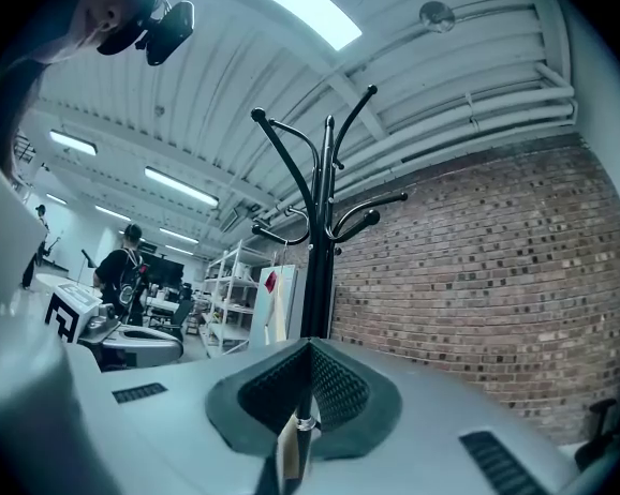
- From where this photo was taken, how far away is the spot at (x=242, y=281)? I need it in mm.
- Maybe 2246 mm.
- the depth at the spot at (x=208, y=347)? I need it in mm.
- It's 2320 mm away.
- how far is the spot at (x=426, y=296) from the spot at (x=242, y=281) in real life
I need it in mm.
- Close to 2219 mm.
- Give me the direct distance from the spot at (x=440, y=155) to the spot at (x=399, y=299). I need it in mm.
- It's about 1380 mm.
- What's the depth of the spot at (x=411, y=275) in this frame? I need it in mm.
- It's 1114 mm away.
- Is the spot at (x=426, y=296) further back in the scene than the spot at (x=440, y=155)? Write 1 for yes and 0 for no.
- 0
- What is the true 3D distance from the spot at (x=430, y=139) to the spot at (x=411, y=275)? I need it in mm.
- That's roughly 1174 mm.
